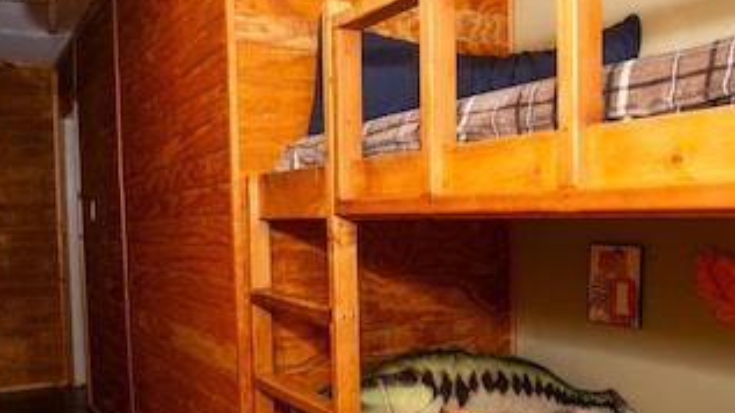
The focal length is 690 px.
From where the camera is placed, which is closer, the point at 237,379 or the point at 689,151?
the point at 689,151

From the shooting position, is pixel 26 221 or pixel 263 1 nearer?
pixel 263 1

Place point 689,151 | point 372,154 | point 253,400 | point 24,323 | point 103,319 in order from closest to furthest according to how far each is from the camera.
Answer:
point 689,151
point 372,154
point 253,400
point 103,319
point 24,323

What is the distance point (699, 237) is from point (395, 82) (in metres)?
1.06

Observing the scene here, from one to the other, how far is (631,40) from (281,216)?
1.25 m

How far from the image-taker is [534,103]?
128 cm

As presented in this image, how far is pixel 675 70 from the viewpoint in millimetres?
1047

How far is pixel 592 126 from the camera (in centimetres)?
109

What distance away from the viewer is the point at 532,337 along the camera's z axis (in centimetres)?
274

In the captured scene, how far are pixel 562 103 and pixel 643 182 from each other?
178 mm

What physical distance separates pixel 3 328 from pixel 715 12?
15.6ft

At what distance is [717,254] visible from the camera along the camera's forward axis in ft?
6.82

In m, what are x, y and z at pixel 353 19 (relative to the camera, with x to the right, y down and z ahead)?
(-0.03, -0.43, 1.64)

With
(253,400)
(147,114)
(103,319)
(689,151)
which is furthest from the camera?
(103,319)

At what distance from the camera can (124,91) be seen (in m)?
3.35

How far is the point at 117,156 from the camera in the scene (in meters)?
3.53

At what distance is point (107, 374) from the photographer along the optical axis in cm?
395

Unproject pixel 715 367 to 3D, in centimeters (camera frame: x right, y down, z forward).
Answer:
(105, 49, 210)

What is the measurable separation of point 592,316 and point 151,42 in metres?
2.05

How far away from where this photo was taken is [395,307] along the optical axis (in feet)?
8.26

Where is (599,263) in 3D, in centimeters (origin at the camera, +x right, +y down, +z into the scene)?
(81, 20, 245)

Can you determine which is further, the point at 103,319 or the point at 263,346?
the point at 103,319

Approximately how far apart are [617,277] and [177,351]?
5.58ft
